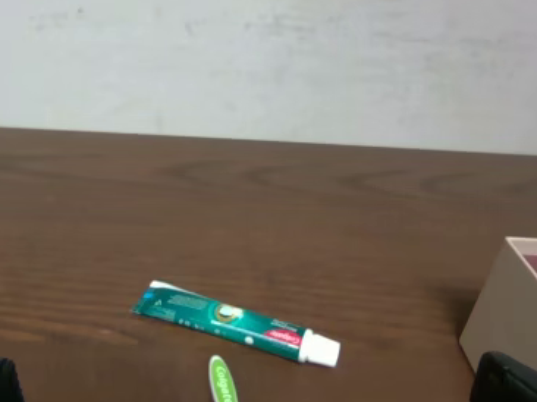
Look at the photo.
I need to move sideways to line up with the green toothbrush, and the move is 0.3 in to the left.
Relative to my fingers, the toothpaste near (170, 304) is on my left.
For the fingertips to be even with the toothpaste, the arm must advance 7.9 in.
Along where the gripper points, the separation between its tips and the green toothbrush is 5.4 in.
